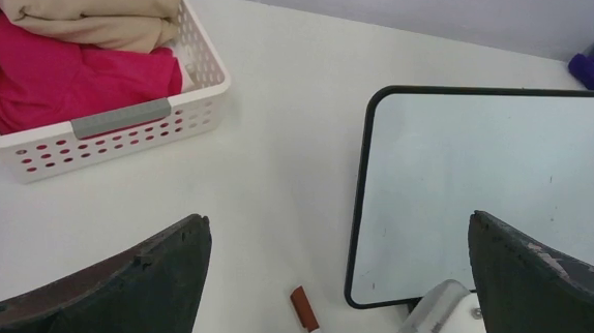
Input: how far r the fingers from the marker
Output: 285mm.
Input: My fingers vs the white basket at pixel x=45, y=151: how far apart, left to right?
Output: Left: 251mm.
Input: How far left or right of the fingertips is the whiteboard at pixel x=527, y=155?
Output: Right: 165mm.
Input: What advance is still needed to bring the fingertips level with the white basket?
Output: 171mm.
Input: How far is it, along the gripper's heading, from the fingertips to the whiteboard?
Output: 176mm.
